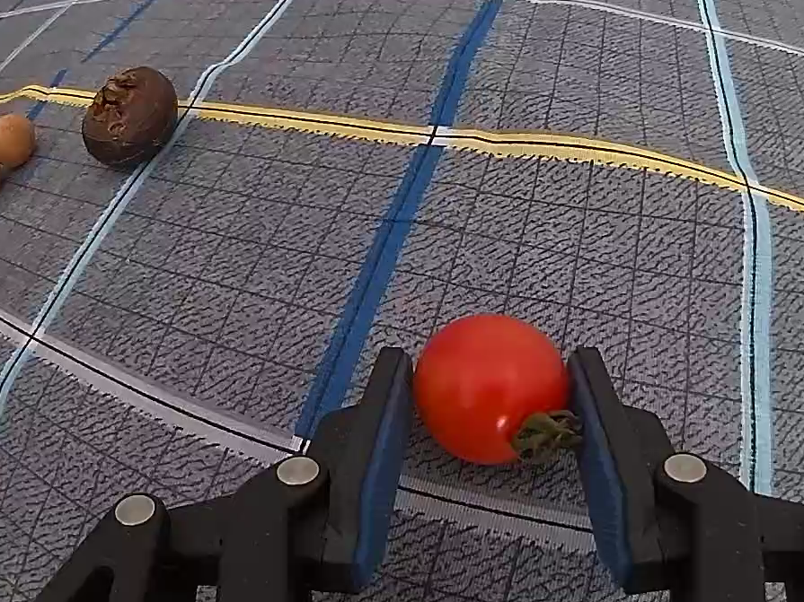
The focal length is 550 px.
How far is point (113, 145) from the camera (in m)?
0.16
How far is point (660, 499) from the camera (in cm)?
7.3
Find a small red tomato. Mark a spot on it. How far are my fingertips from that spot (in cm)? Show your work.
Where the fingertips would meet: at (489, 377), depth: about 12.9 cm
Small red tomato: at (490, 383), depth: about 10.1 cm
Ahead = object depth - fingertip depth = 10.1 - 12.9 = -2.8 cm
Right of the fingertips: about 0.0 cm
Down from the fingertips: about -0.7 cm
Distance = sqrt(ahead^2 + right^2 + down^2) = sqrt((-2.8)^2 + 0.0^2 + (-0.7)^2) = 2.9 cm
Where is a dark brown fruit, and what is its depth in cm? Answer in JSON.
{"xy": [131, 116], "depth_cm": 16.6}
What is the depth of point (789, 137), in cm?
18.4
